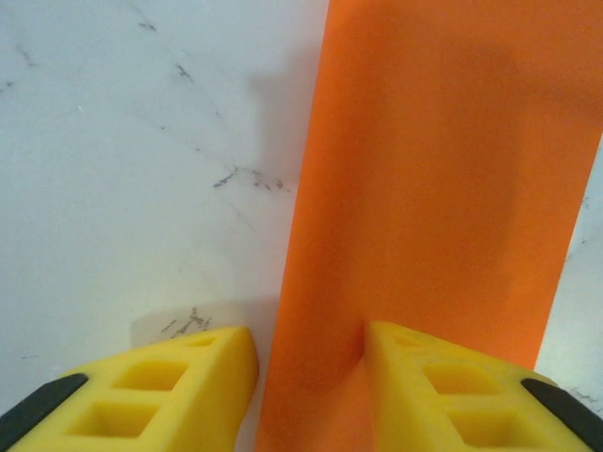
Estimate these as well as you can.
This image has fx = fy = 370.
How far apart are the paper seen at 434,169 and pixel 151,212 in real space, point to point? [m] 0.067 m.
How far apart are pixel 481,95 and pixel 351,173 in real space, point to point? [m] 0.041 m.
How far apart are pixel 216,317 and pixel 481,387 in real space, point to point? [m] 0.056 m.
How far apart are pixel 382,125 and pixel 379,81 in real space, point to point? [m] 0.009 m.
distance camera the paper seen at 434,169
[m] 0.091 m.
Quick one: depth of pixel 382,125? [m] 0.083 m.
